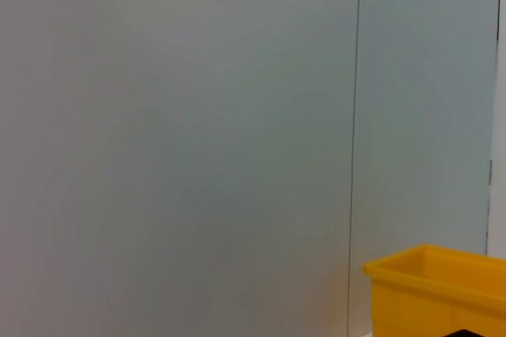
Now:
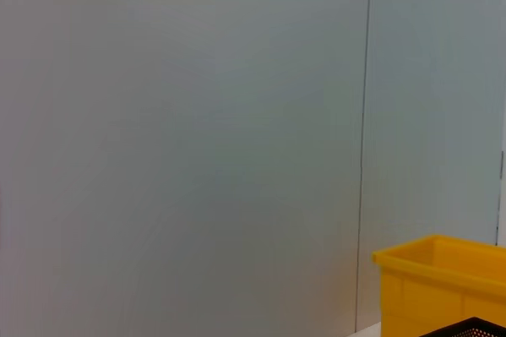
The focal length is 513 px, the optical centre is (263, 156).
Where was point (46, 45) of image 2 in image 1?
[37, 63]
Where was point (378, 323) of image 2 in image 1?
[369, 334]
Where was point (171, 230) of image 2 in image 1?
[162, 245]
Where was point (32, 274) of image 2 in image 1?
[23, 293]
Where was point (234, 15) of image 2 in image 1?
[224, 31]
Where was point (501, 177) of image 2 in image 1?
[490, 185]
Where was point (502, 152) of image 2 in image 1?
[490, 160]
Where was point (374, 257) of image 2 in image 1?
[365, 268]
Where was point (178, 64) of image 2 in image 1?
[169, 80]
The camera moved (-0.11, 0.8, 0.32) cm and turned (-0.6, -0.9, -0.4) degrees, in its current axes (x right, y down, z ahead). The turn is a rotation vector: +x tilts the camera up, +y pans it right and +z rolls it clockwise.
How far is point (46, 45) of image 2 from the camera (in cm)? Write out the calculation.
Match in image 1: (37, 63)
Lens distortion: small
Without the rotation = (37, 63) rotated by (0.6, 0.9, 0.4) degrees = (47, 57)
Shift in y = 57 − 45 = 12 px
Pixels from centre = 57 − 156 = -99 px
Depth = (focal length × move down − pixels from centre × move ahead) / shift = (513 × 0.8 − (-99) × 0.32) / 12 = (410.4 − (-31.68)) / 12 = 442.08 / 12 = 36.8 cm
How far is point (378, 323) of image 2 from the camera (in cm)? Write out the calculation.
Match in image 1: (369, 334)
Lens distortion: small
Without the rotation = (369, 334) rotated by (0.6, 0.9, 0.4) degrees = (376, 329)
Shift in y = 329 − 323 = 6 px, too small to triangulate
Depth ≈ 66.2 cm
